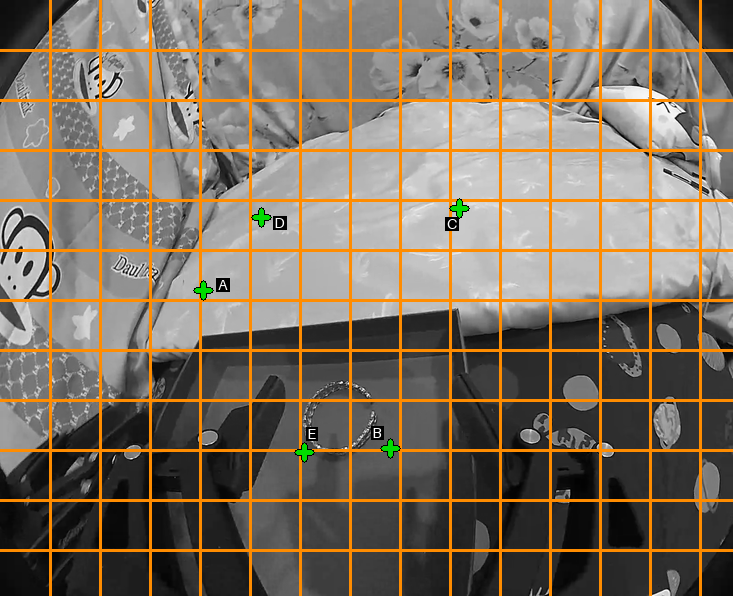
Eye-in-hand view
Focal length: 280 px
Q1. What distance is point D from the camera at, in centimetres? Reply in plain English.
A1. The image puts point D at a depth of 45.7 centimetres.

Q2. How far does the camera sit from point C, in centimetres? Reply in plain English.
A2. The estimated depth of point C from the camera is 30.3 centimetres.

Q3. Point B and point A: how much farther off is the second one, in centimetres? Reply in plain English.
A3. Behind point B, at a greater camera distance, sits point A, by 15.8 centimetres.

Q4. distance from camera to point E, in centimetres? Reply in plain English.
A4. The distance between the camera and point E comes out to 18.7 centimetres.

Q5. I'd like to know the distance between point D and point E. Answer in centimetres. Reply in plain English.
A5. The real-world distance between point D and point E is approximately 40.4 centimetres.

